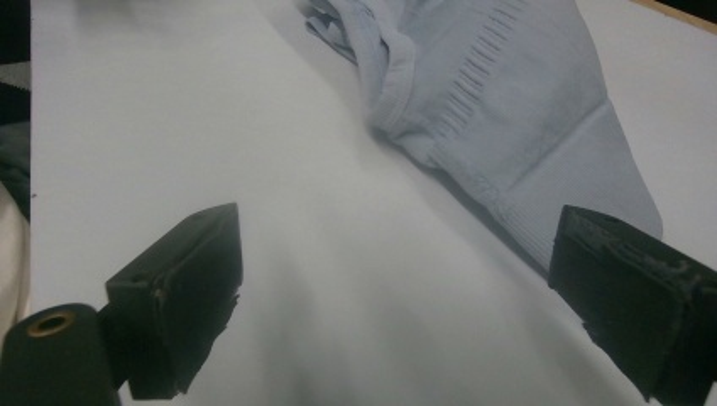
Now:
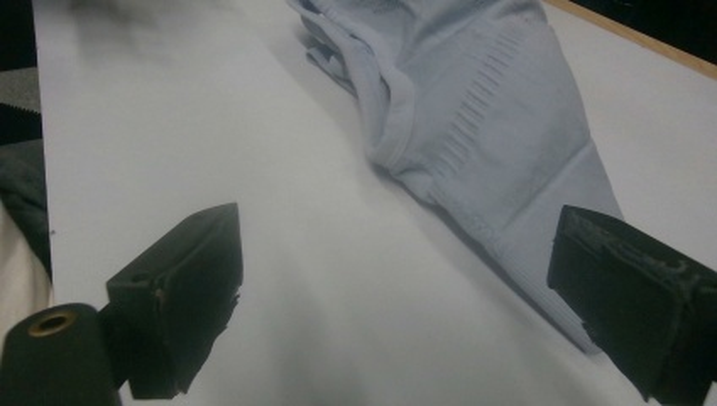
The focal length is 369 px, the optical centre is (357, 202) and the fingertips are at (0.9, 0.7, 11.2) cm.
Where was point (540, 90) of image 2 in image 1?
[551, 43]
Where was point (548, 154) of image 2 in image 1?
[560, 111]
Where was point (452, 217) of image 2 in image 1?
[454, 179]
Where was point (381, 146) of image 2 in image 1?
[378, 106]
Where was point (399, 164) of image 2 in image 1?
[398, 126]
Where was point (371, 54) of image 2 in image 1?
[371, 17]
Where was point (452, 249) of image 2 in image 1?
[453, 214]
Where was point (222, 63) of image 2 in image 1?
[220, 33]
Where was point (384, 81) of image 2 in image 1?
[384, 43]
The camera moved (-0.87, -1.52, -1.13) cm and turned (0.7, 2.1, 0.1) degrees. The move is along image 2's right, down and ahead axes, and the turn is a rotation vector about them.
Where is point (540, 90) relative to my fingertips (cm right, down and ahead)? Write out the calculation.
Same point in image 1: (551, 43)
Lens distortion: small
With the camera's turn undone = (551, 43) rotated by (-0.7, -2.1, -0.1) degrees = (533, 51)
Shift in y = 51 - 90 = -39 px
Pixels from centre = 51 - 202 = -151 px
Depth = (focal length * move down - pixels from centre * move ahead) / shift = (369 * (-1.52) - (-151) * (-1.13)) / (-39) = (-560.88 - 170.63) / (-39) = -731.51 / (-39) = 18.8 cm
Right of the camera = (x - centre x) * depth / focal length = (540 - 357) * 18.8 / 369 = 9.3 cm
Down from the camera = (y - centre y) * depth / focal length = (90 - 202) * 18.8 / 369 = -5.7 cm
From the fingertips = (right, down, depth) - fingertips = (9.3, -5.7, 18.8) - (0.9, 0.7, 11.2) = (8.4, -6.4, 7.6) cm
Between the fingers? no
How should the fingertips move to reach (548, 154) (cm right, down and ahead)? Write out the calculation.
Same point in image 1: (560, 111)
Lens distortion: small
With the camera's turn undone = (560, 111) rotated by (-0.7, -2.1, -0.1) degrees = (542, 117)
Shift in y = 117 - 154 = -37 px
Pixels from centre = 117 - 202 = -85 px
Depth = (focal length * move down - pixels from centre * move ahead) / shift = (369 * (-1.52) - (-85) * (-1.13)) / (-37) = (-560.88 - 96.05) / (-37) = -656.93 / (-37) = 17.8 cm
Right of the camera = (x - centre x) * depth / focal length = (548 - 357) * 17.8 / 369 = 9.2 cm
Down from the camera = (y - centre y) * depth / focal length = (154 - 202) * 17.8 / 369 = -2.3 cm
From the fingertips = (right, down, depth) - fingertips = (9.2, -2.3, 17.8) - (0.9, 0.7, 11.2) = (8.3, -3.0, 6.6) cm
Between the fingers? no
